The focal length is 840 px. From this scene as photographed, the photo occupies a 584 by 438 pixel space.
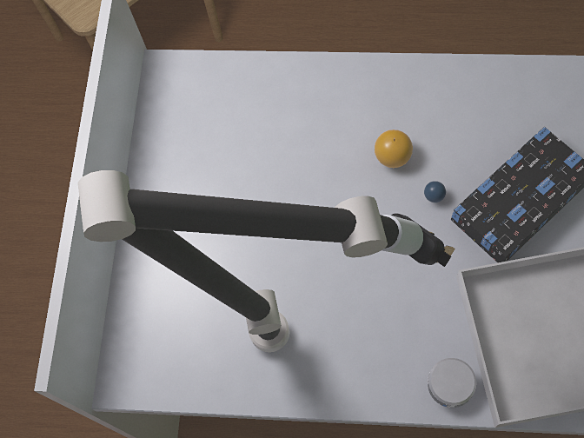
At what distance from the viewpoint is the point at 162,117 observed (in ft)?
5.82

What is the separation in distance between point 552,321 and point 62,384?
0.88 m

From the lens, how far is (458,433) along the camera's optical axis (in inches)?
88.05

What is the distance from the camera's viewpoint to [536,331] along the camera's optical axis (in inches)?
60.82

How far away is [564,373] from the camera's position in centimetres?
151.3

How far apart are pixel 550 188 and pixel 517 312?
24.7 centimetres

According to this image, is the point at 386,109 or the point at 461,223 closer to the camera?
the point at 461,223

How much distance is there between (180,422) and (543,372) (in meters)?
1.13

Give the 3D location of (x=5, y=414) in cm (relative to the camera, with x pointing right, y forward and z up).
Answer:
(-79.9, 234.6, -54.4)

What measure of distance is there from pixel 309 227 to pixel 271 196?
662mm

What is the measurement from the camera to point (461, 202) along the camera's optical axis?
1596mm

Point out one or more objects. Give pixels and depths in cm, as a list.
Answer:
- box (522, 195): 159.2 cm
- can (452, 382): 149.0 cm
- ball (434, 191): 162.2 cm
- tray (560, 334): 154.0 cm

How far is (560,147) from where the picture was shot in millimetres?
1624

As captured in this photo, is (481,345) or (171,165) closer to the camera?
(481,345)

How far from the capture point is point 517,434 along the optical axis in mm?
2224

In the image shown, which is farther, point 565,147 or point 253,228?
point 565,147

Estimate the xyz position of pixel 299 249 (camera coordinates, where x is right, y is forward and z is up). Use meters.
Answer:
(0.014, 1.642, -0.060)

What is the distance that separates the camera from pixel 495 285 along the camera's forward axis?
5.193 ft
